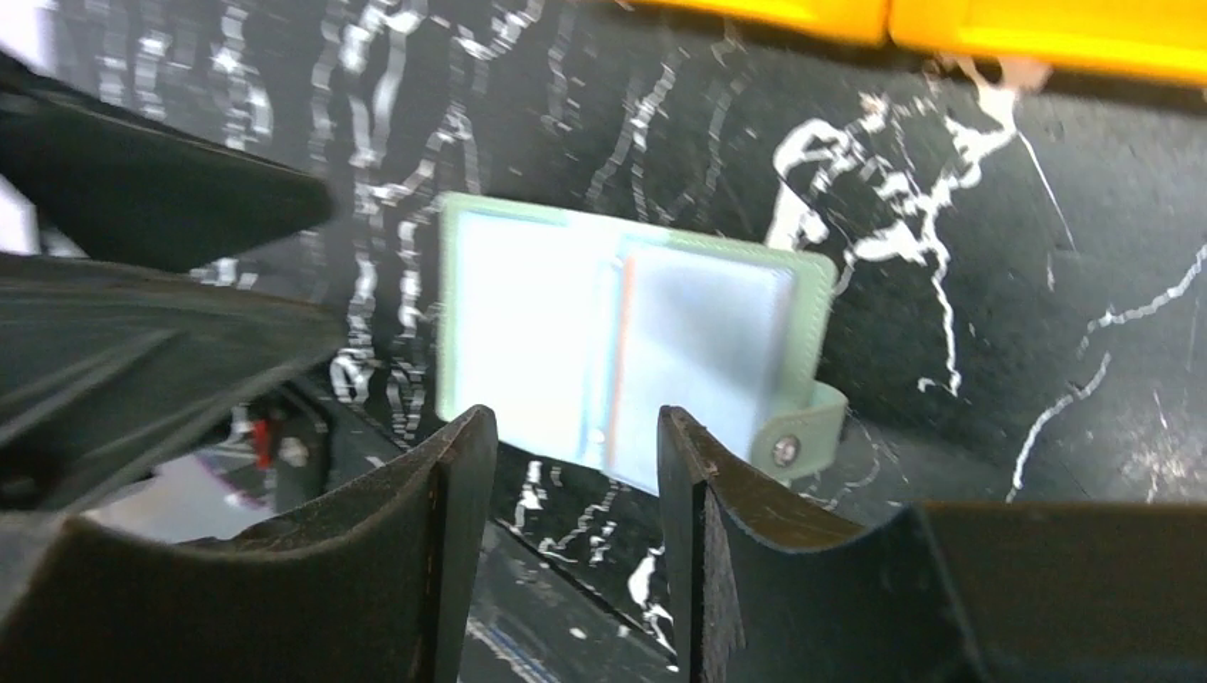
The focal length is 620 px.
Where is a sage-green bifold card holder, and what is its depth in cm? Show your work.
Position in the image: (614, 319)
Endpoints: (613, 477), (658, 227)
Apparent size = √((658 − 613)² + (477 − 227)²) = 254 px
Physical size ≈ 9.8 cm
Depth = focal length × physical size ÷ apparent size = 620 × 9.8 ÷ 254 = 23.9 cm
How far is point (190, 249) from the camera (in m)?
0.196
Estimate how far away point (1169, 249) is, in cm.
14.8
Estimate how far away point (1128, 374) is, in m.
0.158
